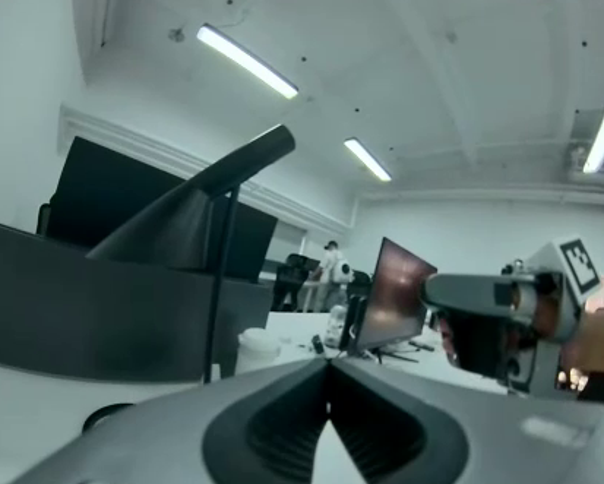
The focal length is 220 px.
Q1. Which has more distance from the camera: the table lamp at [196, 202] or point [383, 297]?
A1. It would be point [383, 297].

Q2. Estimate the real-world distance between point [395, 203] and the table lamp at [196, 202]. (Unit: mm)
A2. About 4759 mm.

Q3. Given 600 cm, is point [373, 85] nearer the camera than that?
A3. Yes

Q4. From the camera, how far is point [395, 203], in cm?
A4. Somewhere near 445.3 cm.

